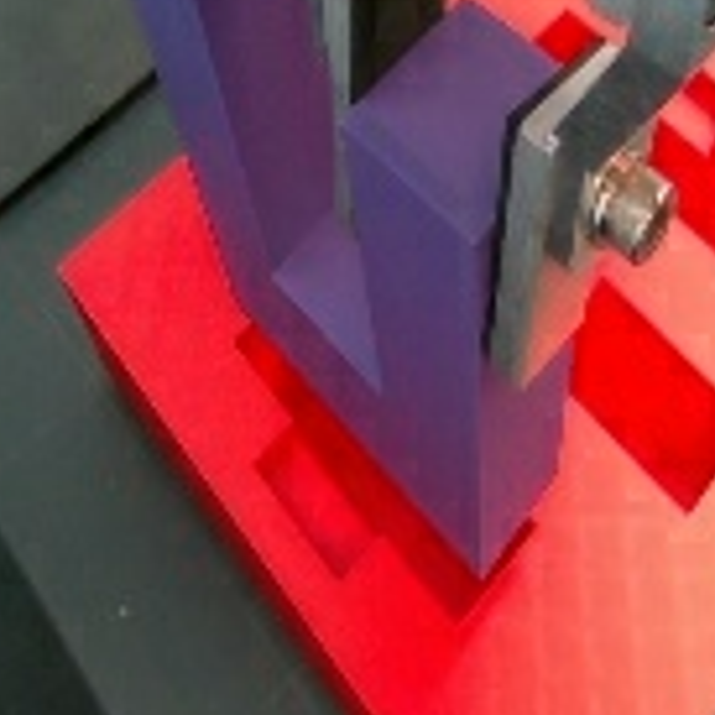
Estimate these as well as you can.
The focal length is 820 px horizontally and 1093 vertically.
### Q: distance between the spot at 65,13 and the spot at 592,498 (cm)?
28.7

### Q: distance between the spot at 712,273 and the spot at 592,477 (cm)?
7.4

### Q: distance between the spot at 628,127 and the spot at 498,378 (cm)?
5.3

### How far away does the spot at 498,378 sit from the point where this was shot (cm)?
15.5

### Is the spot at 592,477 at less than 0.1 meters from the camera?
nope

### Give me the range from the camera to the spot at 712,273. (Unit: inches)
10.7

